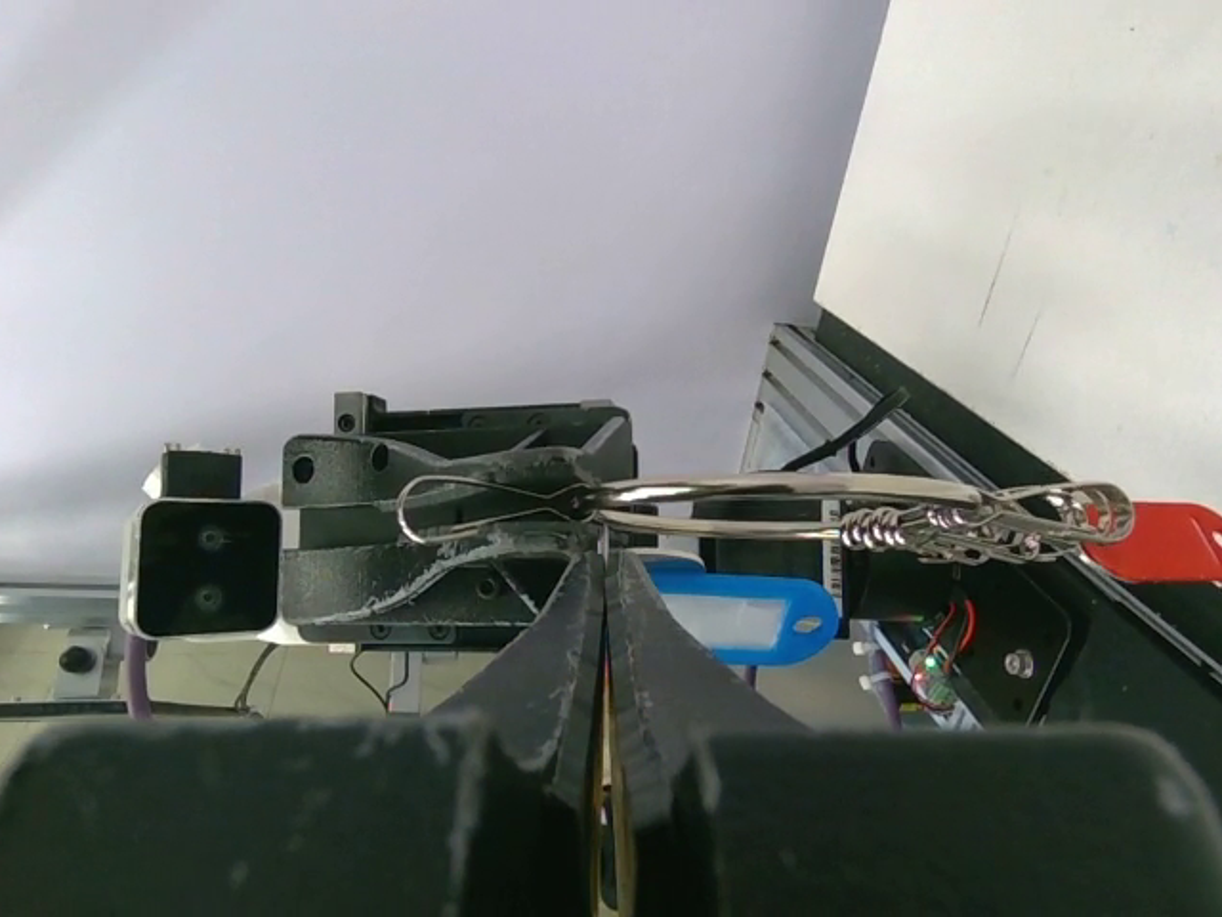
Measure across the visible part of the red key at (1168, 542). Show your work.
Actual size ≈ 1.8 cm
Opposite edges: (1167, 584), (1169, 502)
Size in the image = √((1169 − 1167)² + (584 − 502)²) = 82 px
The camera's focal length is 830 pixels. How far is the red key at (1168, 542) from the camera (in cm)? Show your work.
Distance = focal length × actual size / size in the image = 830 × 1.8 / 82 = 18.2 cm
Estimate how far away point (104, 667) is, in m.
0.70
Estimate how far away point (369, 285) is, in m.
0.64
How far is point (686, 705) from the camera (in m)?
0.08
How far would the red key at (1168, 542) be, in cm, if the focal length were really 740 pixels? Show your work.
Distance = focal length × actual size / size in the image = 740 × 1.8 / 82 = 16.2 cm
